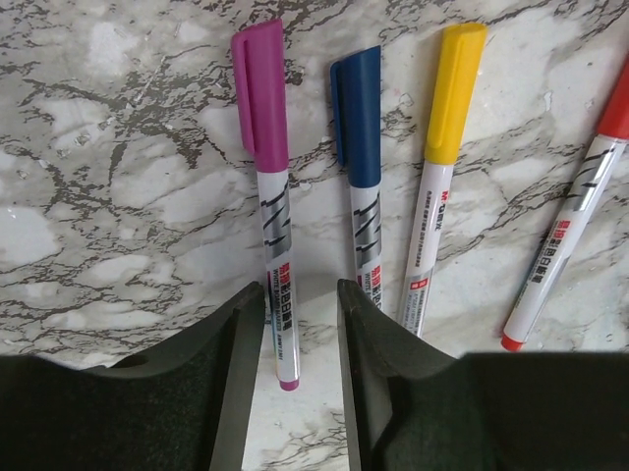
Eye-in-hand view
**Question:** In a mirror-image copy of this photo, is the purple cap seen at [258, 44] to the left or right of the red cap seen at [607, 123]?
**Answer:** right

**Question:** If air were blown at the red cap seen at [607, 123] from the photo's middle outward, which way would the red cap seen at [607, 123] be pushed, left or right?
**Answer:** right

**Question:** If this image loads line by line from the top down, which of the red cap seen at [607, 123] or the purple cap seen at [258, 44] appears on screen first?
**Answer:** the purple cap

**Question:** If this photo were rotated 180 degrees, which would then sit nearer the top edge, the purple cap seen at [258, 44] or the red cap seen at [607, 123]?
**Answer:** the red cap

